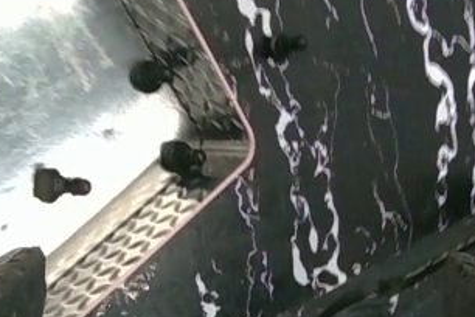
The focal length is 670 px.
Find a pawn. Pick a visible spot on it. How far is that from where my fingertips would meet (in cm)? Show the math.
Where the fingertips would meet: at (239, 262), depth: about 14.9 cm
Pawn: at (55, 184), depth: about 29.0 cm
Ahead = object depth - fingertip depth = 29.0 - 14.9 = 14.1 cm
Right of the fingertips: about -8.2 cm
Down from the fingertips: about -1.7 cm
Total distance = sqrt(ahead^2 + right^2 + down^2) = sqrt(14.1^2 + (-8.2)^2 + (-1.7)^2) = 16.4 cm
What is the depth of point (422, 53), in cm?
44.6
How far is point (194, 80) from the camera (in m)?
0.31
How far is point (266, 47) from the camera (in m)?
0.37
